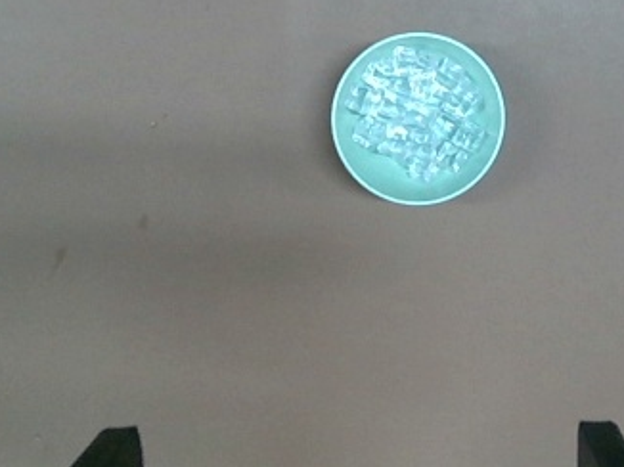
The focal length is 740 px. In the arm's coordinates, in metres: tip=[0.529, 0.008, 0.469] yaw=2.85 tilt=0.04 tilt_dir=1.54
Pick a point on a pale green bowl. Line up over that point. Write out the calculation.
Pale green bowl: at (378, 173)
Where the gripper would land: (386, 158)
Gap right in the picture: about -0.007 m
Gap up in the picture: about -0.011 m
Picture right, in the arm's axes = (cos(yaw), sin(yaw)) = (cos(2.85), sin(2.85)) = (-0.958, 0.287)
Picture up, in the arm's axes = (-sin(yaw), cos(yaw)) = (-0.287, -0.958)
Move = gap right * picture right + gap up * picture up = -0.007 * (-0.958, 0.287) + (-0.011) * (-0.287, -0.958) = (0.010, 0.009) m
Goal = tip + move = (0.529, 0.008) + (0.010, 0.009) = (0.539, 0.017) m
Distance to move = sqrt(0.010^2 + 0.009^2) = 0.013 m
Lined up before moving (within 0.02 m)? 0.013 < 0.02, so yes
